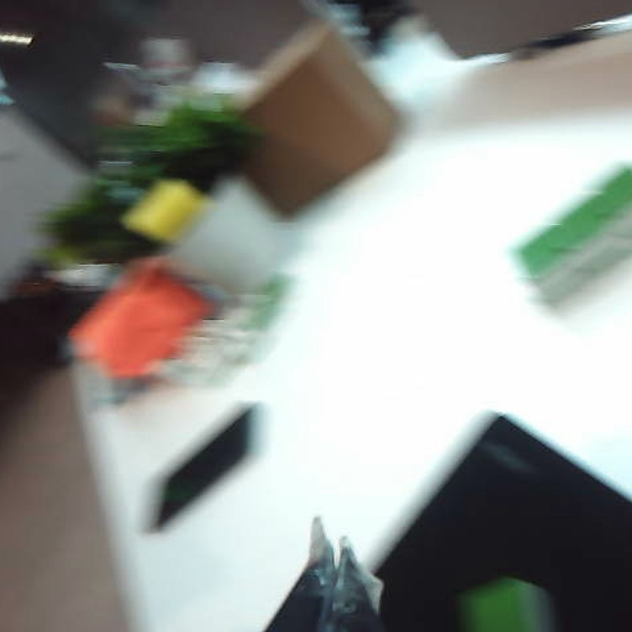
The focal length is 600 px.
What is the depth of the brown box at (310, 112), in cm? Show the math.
Actual span: about 18.4 cm
Opposite edges: (254, 152), (365, 75)
Span in the image = sqrt((365 - 254)^2 + (152 - 75)^2) = 135 px
Distance from the camera = focal length * actual span / span in the image = 600 * 18.4 / 135 = 81.8 cm
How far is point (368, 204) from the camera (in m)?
0.759
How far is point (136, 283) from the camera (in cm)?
83.7
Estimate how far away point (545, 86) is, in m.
0.622
